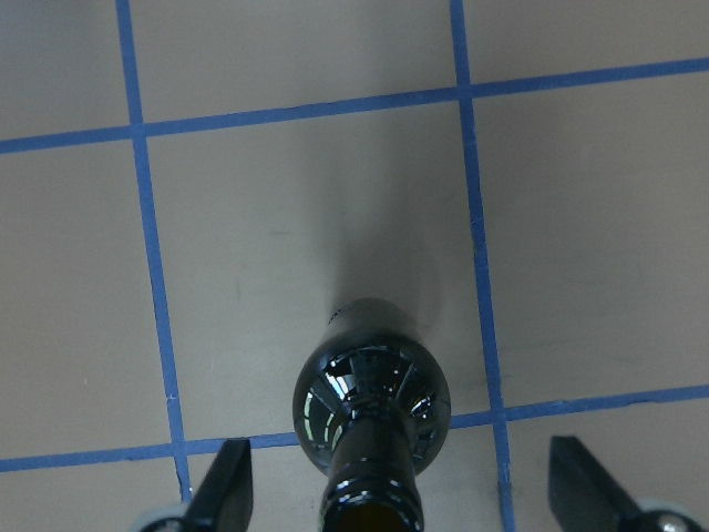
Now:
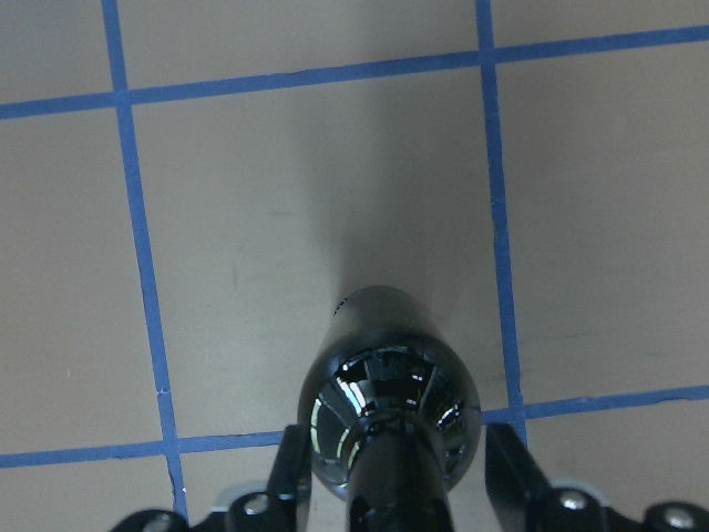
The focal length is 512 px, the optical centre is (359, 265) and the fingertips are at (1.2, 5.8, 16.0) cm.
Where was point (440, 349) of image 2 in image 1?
[416, 349]
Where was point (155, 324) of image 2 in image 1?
[165, 335]
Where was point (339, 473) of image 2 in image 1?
[328, 456]
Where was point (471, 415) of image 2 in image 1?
[441, 406]
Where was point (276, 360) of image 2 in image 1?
[276, 367]
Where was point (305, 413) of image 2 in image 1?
[298, 406]
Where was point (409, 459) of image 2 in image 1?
[383, 437]
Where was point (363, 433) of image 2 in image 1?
[346, 417]
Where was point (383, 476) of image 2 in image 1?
[360, 451]
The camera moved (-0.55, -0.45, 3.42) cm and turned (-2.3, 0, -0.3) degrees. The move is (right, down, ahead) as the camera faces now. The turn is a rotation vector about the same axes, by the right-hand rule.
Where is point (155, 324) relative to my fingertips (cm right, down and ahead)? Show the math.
Match in image 1: (165, 335)
Lens distortion: small
With the camera's turn undone = (165, 335) rotated by (2.3, 0, 0.3) degrees = (166, 313)
Disparity in x = 166 − 155 = 11 px
Pixels from centre = 166 − 359 = -193 px
Depth = (focal length × move right − pixels from centre × move ahead) / disparity = (512 × (-0.55) − (-193) × 3.42) / 11 = (-281.6 − (-660.06)) / 11 = 378.46 / 11 = 34.4 cm
Right of the camera = (x − centre x) × depth / focal length = (155 − 359) × 34.4 / 512 = -13.7 cm
Down from the camera = (y − centre y) × depth / focal length = (324 − 265) × 34.4 / 512 = 4.0 cm
From the fingertips = (right, down, depth) − fingertips = (-13.7, 4.0, 34.4) − (1.2, 5.8, 16.0) = (-14.9, -1.8, 18.4) cm
Between the fingers? no
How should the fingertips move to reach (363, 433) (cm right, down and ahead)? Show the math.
Match in image 1: (346, 417)
Lens distortion: small
With the camera's turn undone = (346, 417) rotated by (2.3, 0, 0.3) degrees = (345, 395)
Disparity in y = 395 − 433 = -38 px
Pixels from centre = 395 − 265 = 130 px
Depth = (focal length × move down − pixels from centre × move ahead) / disparity = (512 × (-0.45) − 130 × 3.42) / (-38) = (-230.4 − 444.6) / (-38) = -675 / (-38) = 17.8 cm
Right of the camera = (x − centre x) × depth / focal length = (363 − 359) × 17.8 / 512 = 0.1 cm
Down from the camera = (y − centre y) × depth / focal length = (433 − 265) × 17.8 / 512 = 5.8 cm
From the fingertips = (right, down, depth) − fingertips = (0.1, 5.8, 17.8) − (1.2, 5.8, 16.0) = (-1.1, 0.0, 1.8) cm
Between the fingers? no
